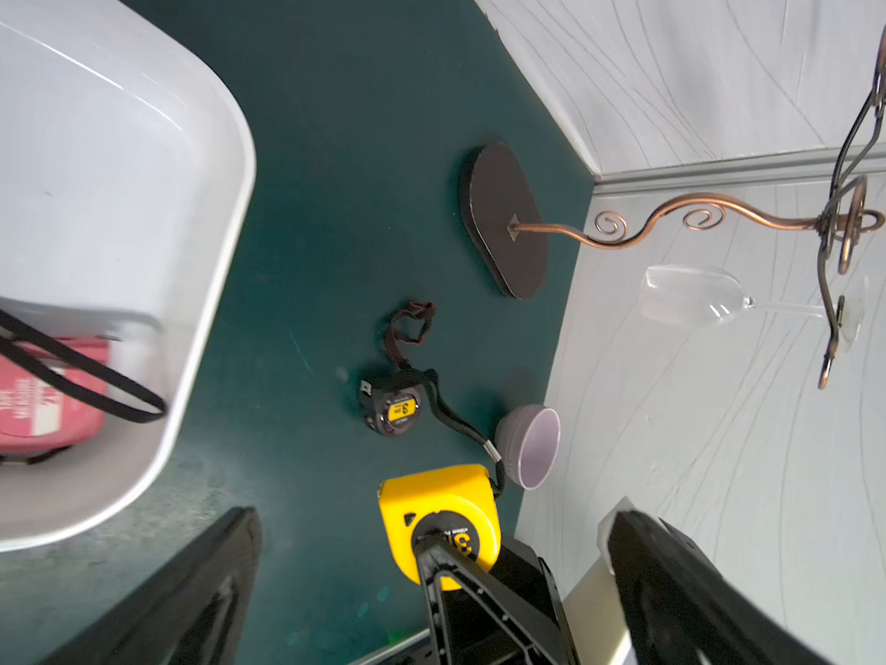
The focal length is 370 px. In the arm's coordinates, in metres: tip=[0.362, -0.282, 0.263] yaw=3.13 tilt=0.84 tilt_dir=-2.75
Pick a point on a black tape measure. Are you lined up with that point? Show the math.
Black tape measure: pixel (398, 410)
Spot straight below the gripper: (188, 353)
Offset right in the picture: about 0.166 m
Offset up in the picture: about -0.079 m
Picture right, in the arm's axes = (cos(yaw), sin(yaw)) = (cos(3.13), sin(3.13)) = (-1.000, 0.012)
Picture up, in the arm's axes = (-sin(yaw), cos(yaw)) = (-0.012, -1.000)
Move = offset right * picture right + offset up * picture up = 0.166 * (-1.000, 0.012) + (-0.079) * (-0.012, -1.000) = (-0.165, 0.081) m
Goal = tip + move = (0.362, -0.282) + (-0.165, 0.081) = (0.197, -0.201) m
Distance to move = sqrt((-0.165)^2 + 0.081^2) = 0.184 m
Lined up (within 0.02 m)? 0.184 >= 0.02, so no
